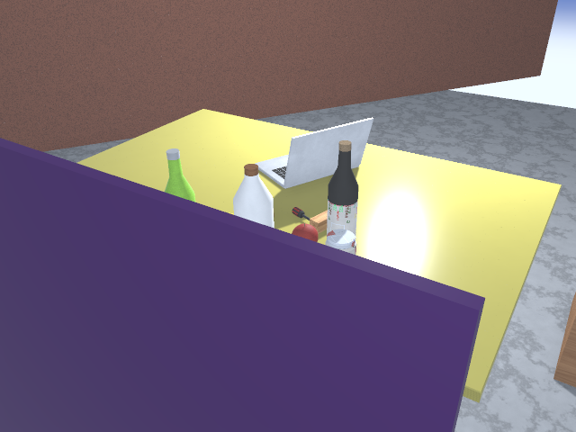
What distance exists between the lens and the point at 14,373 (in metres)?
1.24

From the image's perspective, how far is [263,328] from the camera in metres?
0.61

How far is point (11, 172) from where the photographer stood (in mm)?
791

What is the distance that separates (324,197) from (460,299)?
45.85 inches

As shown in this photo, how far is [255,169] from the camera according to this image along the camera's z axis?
1.07 m

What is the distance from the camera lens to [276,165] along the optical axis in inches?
70.59

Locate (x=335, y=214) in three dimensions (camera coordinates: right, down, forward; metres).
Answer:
(0.118, -0.003, 1.270)

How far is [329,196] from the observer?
1262 millimetres

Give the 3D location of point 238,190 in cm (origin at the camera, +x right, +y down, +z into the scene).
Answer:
(-10.6, -5.5, 109.4)

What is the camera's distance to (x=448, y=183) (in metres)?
1.68

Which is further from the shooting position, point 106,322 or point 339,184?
point 339,184

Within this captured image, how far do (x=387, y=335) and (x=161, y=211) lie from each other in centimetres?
30.6

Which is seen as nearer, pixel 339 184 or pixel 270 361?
pixel 270 361

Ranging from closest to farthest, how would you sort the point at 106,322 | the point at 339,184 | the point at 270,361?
the point at 270,361, the point at 106,322, the point at 339,184

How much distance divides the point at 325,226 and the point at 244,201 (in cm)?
40.9

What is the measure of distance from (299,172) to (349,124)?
221 mm

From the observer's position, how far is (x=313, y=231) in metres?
1.32

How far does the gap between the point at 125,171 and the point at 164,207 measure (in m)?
1.26

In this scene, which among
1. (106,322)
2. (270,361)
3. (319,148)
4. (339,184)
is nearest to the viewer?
(270,361)

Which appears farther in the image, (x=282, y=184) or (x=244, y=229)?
(x=282, y=184)

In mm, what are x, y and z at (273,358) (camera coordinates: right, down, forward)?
(-18, 177, 630)

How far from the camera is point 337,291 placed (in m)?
0.52

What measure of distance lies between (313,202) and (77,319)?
85.0 cm
